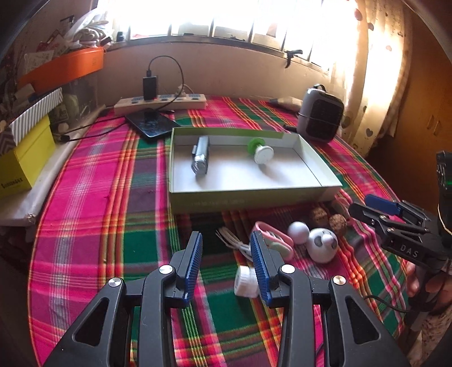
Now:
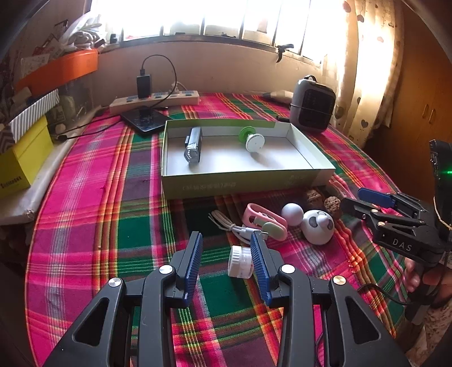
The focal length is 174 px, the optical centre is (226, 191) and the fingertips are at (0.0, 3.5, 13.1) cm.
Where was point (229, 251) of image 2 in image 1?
[236, 269]
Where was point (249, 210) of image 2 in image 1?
[257, 230]
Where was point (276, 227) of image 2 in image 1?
[283, 248]
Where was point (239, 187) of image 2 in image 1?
[247, 203]
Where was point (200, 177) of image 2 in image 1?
[209, 193]
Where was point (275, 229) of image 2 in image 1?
[281, 249]
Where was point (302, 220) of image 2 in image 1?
[307, 239]
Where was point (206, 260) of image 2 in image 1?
[212, 278]
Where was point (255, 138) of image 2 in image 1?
[264, 151]
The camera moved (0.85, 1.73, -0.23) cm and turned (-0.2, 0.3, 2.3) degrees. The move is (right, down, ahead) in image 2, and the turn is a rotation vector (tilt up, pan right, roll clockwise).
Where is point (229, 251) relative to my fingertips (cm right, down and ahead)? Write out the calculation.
Match in image 1: (236, 269)
Lens distortion: too large to triangulate
Depth ≈ 16.1 cm
Right of the camera = (x - centre x) * depth / focal length = (229 - 226) * 16.1 / 174 = 0.3 cm
Down from the camera = (y - centre y) * depth / focal length = (251 - 191) * 16.1 / 174 = 5.6 cm
Offset = (right, down, depth) - fingertips = (0.3, 5.6, 16.1) - (0.0, 3.5, 13.1) = (0.3, 2.1, 3.0) cm
Between the fingers? no
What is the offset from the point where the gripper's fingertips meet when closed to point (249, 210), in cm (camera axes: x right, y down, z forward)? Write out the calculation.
Match in image 1: (257, 230)
Lens distortion: small
Without the rotation = (257, 230) rotated by (0.2, -0.3, -2.3) degrees = (258, 228)
Shift in y = 228 - 210 = 18 px
Pixels from centre = 228 - 191 = 37 px
Depth = (focal length * move down - pixels from centre * move ahead) / shift = (174 * 1.73 - 37 * (-0.23)) / 18 = (301.02 - (-8.51)) / 18 = 309.53 / 18 = 17.2 cm
Right of the camera = (x - centre x) * depth / focal length = (249 - 226) * 17.2 / 174 = 2.3 cm
Down from the camera = (y - centre y) * depth / focal length = (210 - 191) * 17.2 / 174 = 1.9 cm
Offset = (right, down, depth) - fingertips = (2.3, 1.9, 17.2) - (0.0, 3.5, 13.1) = (2.3, -1.6, 4.1) cm
Between the fingers? no
